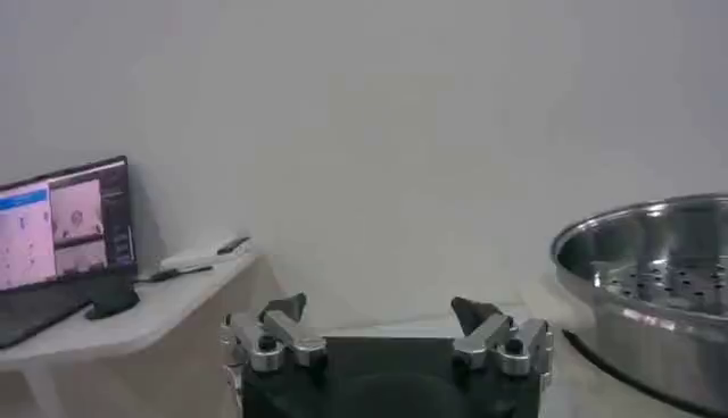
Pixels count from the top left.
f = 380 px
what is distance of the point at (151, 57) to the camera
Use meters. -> approximately 0.779 meters
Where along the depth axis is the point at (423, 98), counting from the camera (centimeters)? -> approximately 69.6 centimeters
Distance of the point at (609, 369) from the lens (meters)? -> approximately 0.298 meters
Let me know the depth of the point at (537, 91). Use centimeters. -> approximately 65.6 centimeters
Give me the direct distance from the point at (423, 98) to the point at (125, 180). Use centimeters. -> approximately 66.0 centimeters
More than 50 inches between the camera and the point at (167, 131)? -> no
